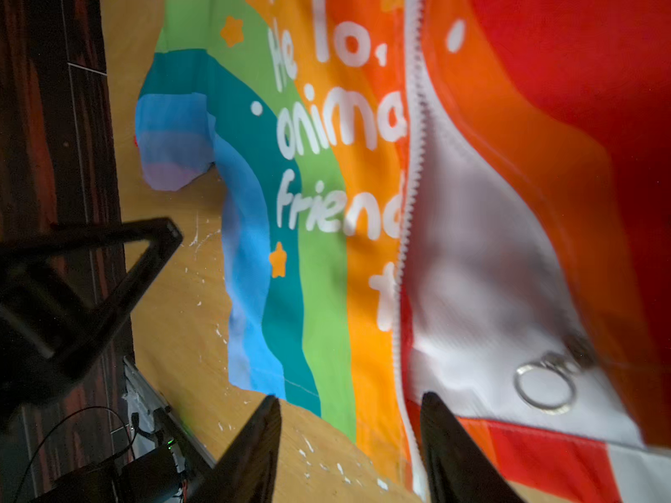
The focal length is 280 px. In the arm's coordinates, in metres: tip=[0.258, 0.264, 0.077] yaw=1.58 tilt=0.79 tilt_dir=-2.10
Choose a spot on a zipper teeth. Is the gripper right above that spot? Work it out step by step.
Zipper teeth: pixel (410, 25)
Spot straight below the gripper: (421, 348)
Error right in the image ≈ -0.003 m
Error up in the image ≈ 0.136 m
Image right, in the arm's axes = (cos(yaw), sin(yaw)) = (cos(1.58), sin(1.58)) = (-0.009, 1.000)
Image up, in the arm's axes = (-sin(yaw), cos(yaw)) = (-1.000, -0.009)
Move = error right × image right + error up × image up = -0.003 × (-0.009, 1.000) + 0.136 × (-1.000, -0.009) = (-0.136, -0.004) m
Target = tip + move = (0.258, 0.264) + (-0.136, -0.004) = (0.122, 0.260) m
Distance to move = √((-0.136)² + (-0.004)²) = 0.136 m
Lined up (within 0.02 m)? 0.136 ≥ 0.02, so no
